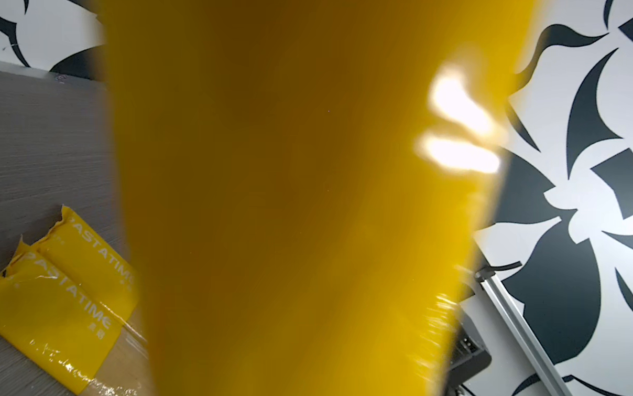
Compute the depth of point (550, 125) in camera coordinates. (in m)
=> 0.639 m from the camera.
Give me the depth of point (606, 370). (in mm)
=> About 692 mm from the camera.
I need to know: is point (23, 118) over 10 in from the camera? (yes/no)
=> Yes.
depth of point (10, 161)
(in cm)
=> About 42.4 cm from the camera.
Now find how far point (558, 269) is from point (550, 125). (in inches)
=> Estimated: 9.2 in.
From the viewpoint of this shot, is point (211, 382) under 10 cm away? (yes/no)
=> Yes.
